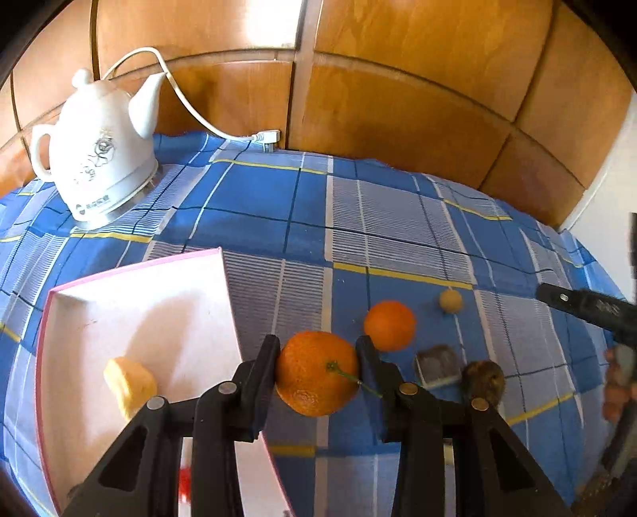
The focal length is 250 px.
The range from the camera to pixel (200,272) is 0.18 metres.
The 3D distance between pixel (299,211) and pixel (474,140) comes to 0.35 metres.
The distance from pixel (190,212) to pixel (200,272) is 0.09 metres.
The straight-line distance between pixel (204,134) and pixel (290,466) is 0.46 metres.
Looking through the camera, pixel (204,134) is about 0.33 metres away.
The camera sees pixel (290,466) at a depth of 0.12 metres.
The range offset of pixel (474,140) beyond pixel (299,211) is 0.06 metres.
